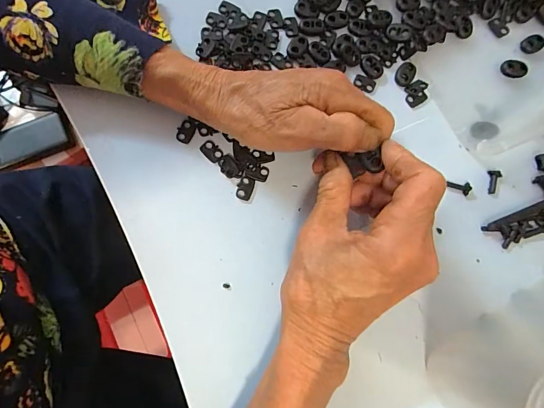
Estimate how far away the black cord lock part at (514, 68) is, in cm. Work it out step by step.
Edges: (499, 69), (528, 69)
Actual size ≈ 2.4 cm
Size in the image = 528 − 499 = 29 px
Focal length ≈ 360 px
Depth = focal length × actual size ÷ size in the image = 360 × 2.4 ÷ 29 = 29.8 cm
